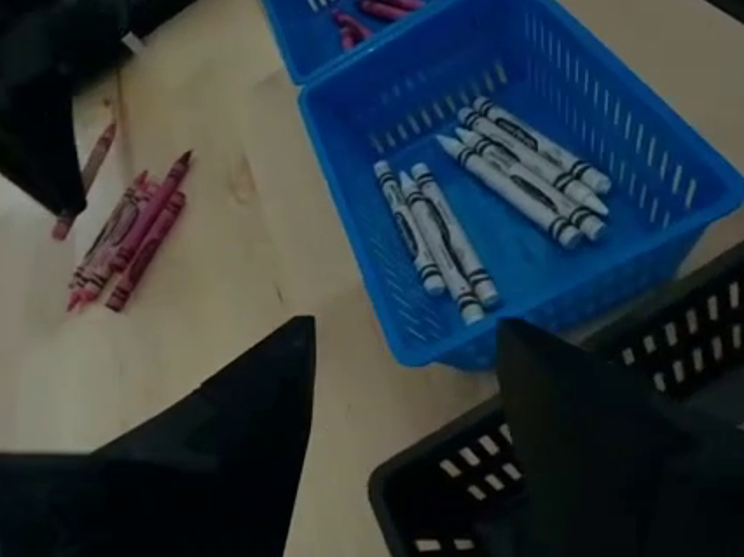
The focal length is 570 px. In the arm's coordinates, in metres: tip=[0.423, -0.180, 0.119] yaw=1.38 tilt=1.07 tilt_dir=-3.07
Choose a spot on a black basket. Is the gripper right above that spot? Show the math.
Black basket: pixel (741, 348)
Spot straight below the gripper: (533, 490)
Error right in the picture ≈ 0.074 m
Error up in the picture ≈ 0.032 m
Picture right, in the arm's axes = (cos(yaw), sin(yaw)) = (cos(1.38), sin(1.38)) = (0.190, 0.982)
Picture up, in the arm's axes = (-sin(yaw), cos(yaw)) = (-0.982, 0.190)
Move = error right × picture right + error up × picture up = 0.074 × (0.190, 0.982) + 0.032 × (-0.982, 0.190) = (-0.017, 0.079) m
Target = tip + move = (0.423, -0.180) + (-0.017, 0.079) = (0.406, -0.101) m
Distance to move = √((-0.017)² + 0.079²) = 0.081 m
Lined up (within 0.02 m)? 0.081 ≥ 0.02, so no
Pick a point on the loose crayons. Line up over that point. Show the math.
Loose crayons: pixel (126, 226)
Spot straight below the gripper: (533, 490)
Error right in the picture ≈ -0.218 m
Error up in the picture ≈ 0.178 m
Picture right, in the arm's axes = (cos(yaw), sin(yaw)) = (cos(1.38), sin(1.38)) = (0.190, 0.982)
Picture up, in the arm's axes = (-sin(yaw), cos(yaw)) = (-0.982, 0.190)
Move = error right × picture right + error up × picture up = -0.218 × (0.190, 0.982) + 0.178 × (-0.982, 0.190) = (-0.216, -0.180) m
Target = tip + move = (0.423, -0.180) + (-0.216, -0.180) = (0.207, -0.360) m
Distance to move = √((-0.216)² + (-0.180)²) = 0.281 m
Already lined up (within 0.02 m)? 0.281 ≥ 0.02, so no
